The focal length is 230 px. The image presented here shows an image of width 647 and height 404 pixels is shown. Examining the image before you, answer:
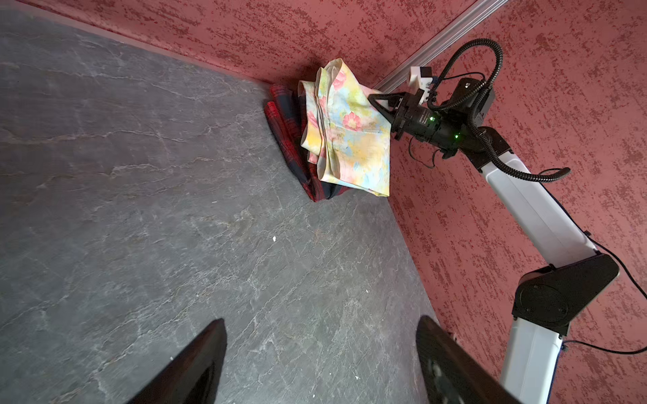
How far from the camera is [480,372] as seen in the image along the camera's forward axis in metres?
0.065

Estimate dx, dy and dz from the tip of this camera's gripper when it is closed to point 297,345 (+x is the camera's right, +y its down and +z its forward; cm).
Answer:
(-3.2, 13.4, 21.5)

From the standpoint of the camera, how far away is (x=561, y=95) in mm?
494

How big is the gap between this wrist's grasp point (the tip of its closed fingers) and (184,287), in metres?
0.207

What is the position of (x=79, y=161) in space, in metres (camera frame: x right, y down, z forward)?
(-0.229, -0.035, 0.215)

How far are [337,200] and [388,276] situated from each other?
0.213 meters

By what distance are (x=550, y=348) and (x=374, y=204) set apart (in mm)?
395

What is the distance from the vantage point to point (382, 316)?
0.470 metres

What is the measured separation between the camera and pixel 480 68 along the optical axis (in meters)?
0.571

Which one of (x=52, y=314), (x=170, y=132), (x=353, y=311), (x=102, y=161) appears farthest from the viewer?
(x=353, y=311)

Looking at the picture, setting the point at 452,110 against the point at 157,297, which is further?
the point at 452,110

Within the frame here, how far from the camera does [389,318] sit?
1.583 ft

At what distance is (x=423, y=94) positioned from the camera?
467 millimetres

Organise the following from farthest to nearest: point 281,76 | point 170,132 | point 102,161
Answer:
point 281,76 > point 170,132 > point 102,161

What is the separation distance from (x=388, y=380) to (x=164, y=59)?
0.605 m

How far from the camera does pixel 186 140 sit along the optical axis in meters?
0.299

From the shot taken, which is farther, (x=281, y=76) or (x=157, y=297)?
(x=281, y=76)

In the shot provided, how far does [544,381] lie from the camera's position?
30.0 cm

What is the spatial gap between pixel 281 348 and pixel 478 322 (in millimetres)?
625

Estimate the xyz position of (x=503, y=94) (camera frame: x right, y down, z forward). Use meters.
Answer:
(0.443, -0.239, 0.551)

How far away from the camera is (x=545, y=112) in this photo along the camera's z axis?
51.3 centimetres

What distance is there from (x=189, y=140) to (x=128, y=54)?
118mm

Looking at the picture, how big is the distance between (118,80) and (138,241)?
0.598 ft

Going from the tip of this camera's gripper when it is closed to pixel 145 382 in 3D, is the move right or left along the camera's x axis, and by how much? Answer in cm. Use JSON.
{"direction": "left", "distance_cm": 15.0}

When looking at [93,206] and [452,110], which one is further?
[452,110]

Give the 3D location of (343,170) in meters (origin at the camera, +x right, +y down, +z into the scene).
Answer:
(0.039, -0.049, 0.404)

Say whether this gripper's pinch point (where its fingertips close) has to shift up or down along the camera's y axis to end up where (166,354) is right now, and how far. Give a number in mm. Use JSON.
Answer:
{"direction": "down", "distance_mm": 83}
